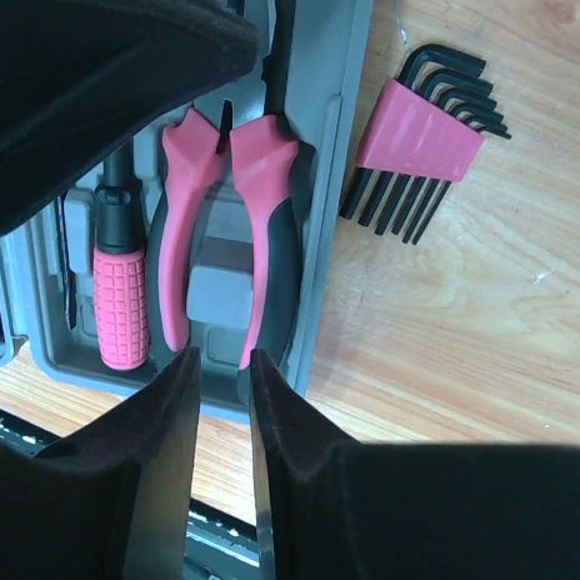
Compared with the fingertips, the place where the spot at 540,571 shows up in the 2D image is lower.
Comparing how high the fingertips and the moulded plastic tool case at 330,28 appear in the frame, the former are lower.
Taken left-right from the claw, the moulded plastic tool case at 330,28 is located 3.0 cm right.
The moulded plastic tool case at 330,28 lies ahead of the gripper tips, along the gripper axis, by 6.3 cm.
